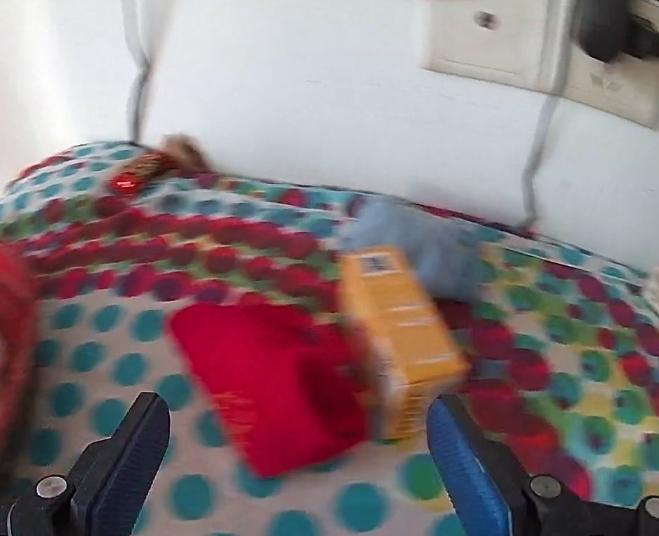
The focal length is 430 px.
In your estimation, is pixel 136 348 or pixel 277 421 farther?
pixel 136 348

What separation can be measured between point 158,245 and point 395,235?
179mm

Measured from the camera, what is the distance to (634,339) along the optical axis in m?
0.238

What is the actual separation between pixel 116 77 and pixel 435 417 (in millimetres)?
428

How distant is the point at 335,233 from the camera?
32.1cm

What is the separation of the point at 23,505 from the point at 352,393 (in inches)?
5.42

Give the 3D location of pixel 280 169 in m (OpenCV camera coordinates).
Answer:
(-0.043, -0.088, 0.377)

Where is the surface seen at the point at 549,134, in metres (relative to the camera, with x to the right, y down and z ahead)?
(0.158, -0.096, 0.267)

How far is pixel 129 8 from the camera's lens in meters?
0.314

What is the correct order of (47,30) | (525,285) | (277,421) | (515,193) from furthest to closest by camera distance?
(47,30) → (515,193) → (525,285) → (277,421)

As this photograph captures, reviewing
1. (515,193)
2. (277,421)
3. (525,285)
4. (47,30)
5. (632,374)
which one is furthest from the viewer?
(47,30)

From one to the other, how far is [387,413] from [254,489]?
0.233 feet

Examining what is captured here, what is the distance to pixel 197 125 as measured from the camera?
377mm

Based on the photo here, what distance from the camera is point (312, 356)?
16.9 cm

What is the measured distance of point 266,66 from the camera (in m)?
0.316

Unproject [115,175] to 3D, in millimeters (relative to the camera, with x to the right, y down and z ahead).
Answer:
(-203, -91, 368)

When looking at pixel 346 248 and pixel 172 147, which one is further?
pixel 172 147

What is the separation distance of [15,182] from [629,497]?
23.43 inches

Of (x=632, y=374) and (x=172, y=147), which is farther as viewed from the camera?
(x=172, y=147)

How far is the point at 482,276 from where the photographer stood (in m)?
0.284

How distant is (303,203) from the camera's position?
353 millimetres

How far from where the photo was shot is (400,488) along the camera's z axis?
0.587 feet

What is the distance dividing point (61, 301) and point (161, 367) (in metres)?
0.112
